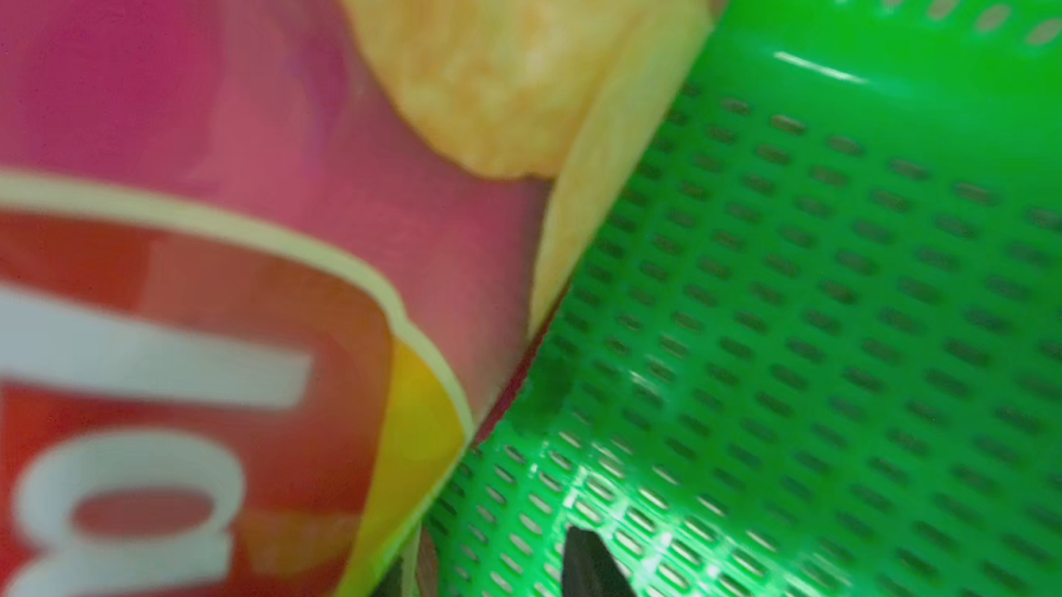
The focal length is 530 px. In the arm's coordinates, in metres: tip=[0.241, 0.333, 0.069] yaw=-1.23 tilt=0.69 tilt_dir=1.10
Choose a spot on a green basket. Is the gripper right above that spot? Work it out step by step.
Green basket: at (893, 405)
Going straight down, the gripper lands at: (584, 459)
Offset right in the picture ≈ 0.066 m
Offset up in the picture ≈ 0.022 m
Picture right, in the arm's axes = (cos(yaw), sin(yaw)) = (cos(-1.23), sin(-1.23)) = (0.334, -0.942)
Picture up, in the arm's axes = (-sin(yaw), cos(yaw)) = (0.942, 0.334)
Move = offset right × picture right + offset up × picture up = 0.066 × (0.334, -0.942) + 0.022 × (0.942, 0.334) = (0.043, -0.055) m
Target = tip + move = (0.241, 0.333) + (0.043, -0.055) = (0.284, 0.278) m
Length of the move = √(0.043² + (-0.055)²) = 0.070 m
Lined up (within 0.02 m)? 0.070 ≥ 0.02, so no
